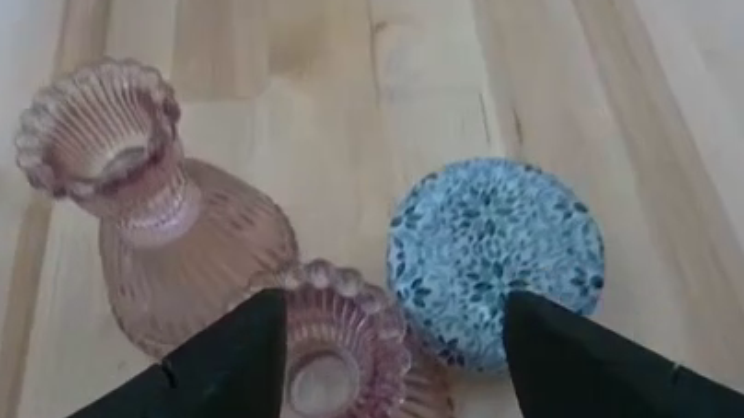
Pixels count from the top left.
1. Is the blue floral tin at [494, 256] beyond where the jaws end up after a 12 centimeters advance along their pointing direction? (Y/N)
N
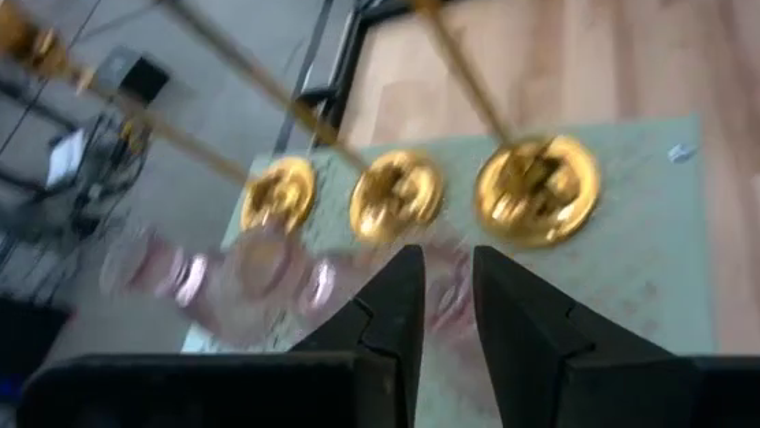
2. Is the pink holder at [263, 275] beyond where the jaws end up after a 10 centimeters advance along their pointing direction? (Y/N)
N
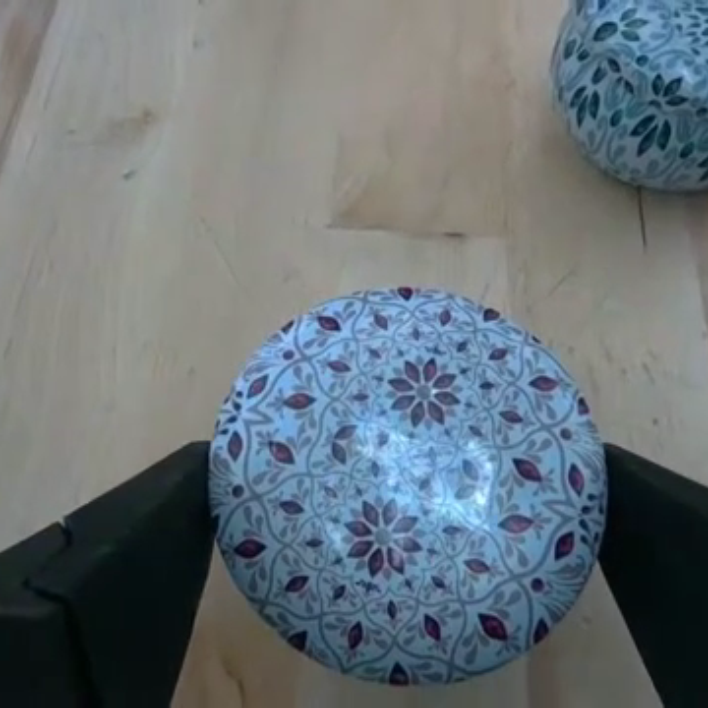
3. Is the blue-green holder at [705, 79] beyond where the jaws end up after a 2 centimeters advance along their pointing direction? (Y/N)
Y
